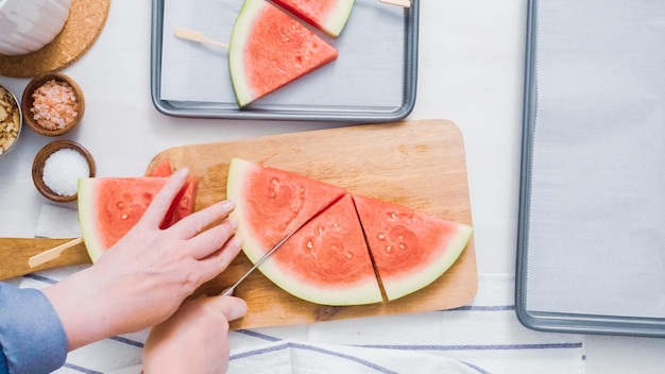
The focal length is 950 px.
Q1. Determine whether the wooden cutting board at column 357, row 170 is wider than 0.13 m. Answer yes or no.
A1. Yes.

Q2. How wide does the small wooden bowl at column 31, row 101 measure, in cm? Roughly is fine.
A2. 6 cm, roughly.

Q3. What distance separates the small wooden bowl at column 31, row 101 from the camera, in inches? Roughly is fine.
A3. Approximately 35 in.

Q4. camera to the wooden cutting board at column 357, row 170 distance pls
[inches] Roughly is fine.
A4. Roughly 36 in.

